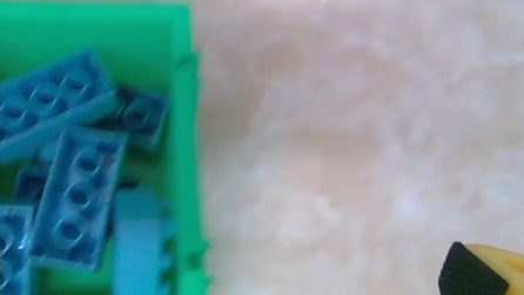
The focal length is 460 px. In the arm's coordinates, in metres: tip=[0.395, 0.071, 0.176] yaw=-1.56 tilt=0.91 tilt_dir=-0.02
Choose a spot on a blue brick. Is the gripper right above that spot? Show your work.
Blue brick: pixel (24, 112)
Spot straight below the gripper: (206, 293)
Gap right in the picture ≈ -0.088 m
Gap up in the picture ≈ 0.082 m
Picture right, in the arm's axes = (cos(yaw), sin(yaw)) = (cos(-1.56), sin(-1.56)) = (0.011, -1.000)
Picture up, in the arm's axes = (-sin(yaw), cos(yaw)) = (1.000, 0.011)
Move = gap right · picture right + gap up · picture up = -0.088 · (0.011, -1.000) + 0.082 · (1.000, 0.011) = (0.081, 0.089) m
New position = tip + move = (0.395, 0.071) + (0.081, 0.089) = (0.476, 0.160) m
Length of the move = √(0.081² + 0.089²) = 0.120 m
Lined up (within 0.02 m)? 0.120 ≥ 0.02, so no
